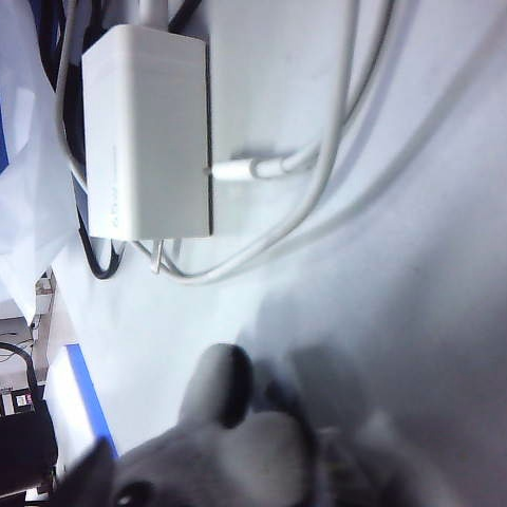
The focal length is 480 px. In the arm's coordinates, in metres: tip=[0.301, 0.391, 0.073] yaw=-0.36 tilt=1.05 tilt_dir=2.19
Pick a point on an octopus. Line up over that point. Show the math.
Octopus: at (252, 449)
Where the gripper would land: (356, 401)
Error right in the image ≈ -0.005 m
Error up in the image ≈ -0.007 m
Image right, in the arm's axes = (cos(yaw), sin(yaw)) = (cos(-0.36), sin(-0.36)) = (0.936, -0.352)
Image up, in the arm's axes = (-sin(yaw), cos(yaw)) = (0.352, 0.936)
Move = error right * image right + error up * image up = -0.005 * (0.936, -0.352) + (-0.007) * (0.352, 0.936) = (-0.007, -0.005) m
Goal = tip + move = (0.301, 0.391) + (-0.007, -0.005) = (0.294, 0.386) m
Length of the move = sqrt((-0.007)^2 + (-0.005)^2) = 0.009 m
Lined up to begin with (within 0.02 m)? 0.009 < 0.02, so yes
